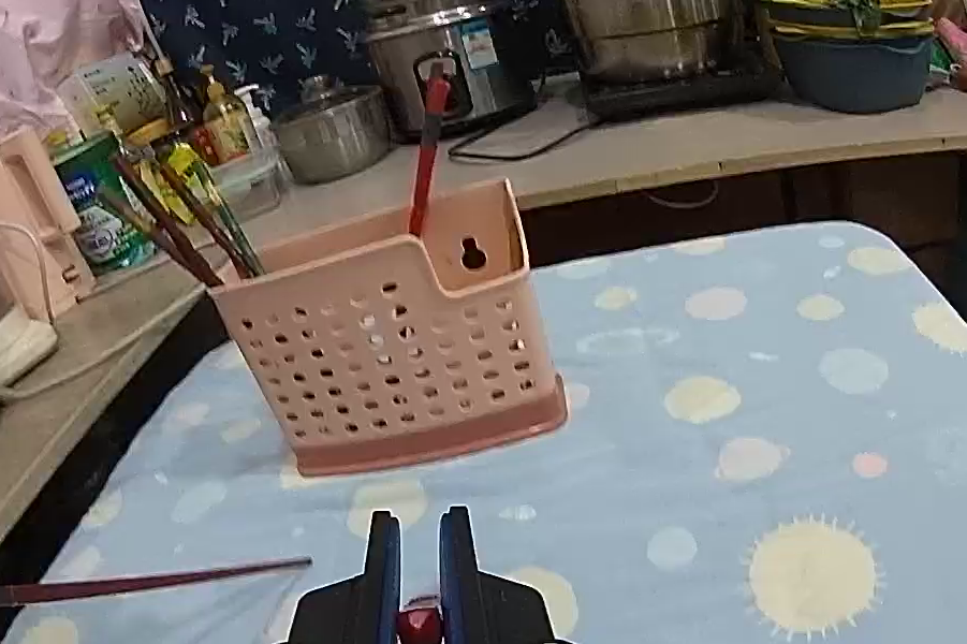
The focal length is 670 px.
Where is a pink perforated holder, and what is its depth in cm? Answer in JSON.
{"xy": [391, 348], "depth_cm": 38.5}
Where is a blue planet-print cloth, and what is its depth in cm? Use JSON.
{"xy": [795, 488], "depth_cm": 29.8}
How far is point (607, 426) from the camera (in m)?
0.393
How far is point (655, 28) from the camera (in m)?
0.741
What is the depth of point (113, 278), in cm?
83.4
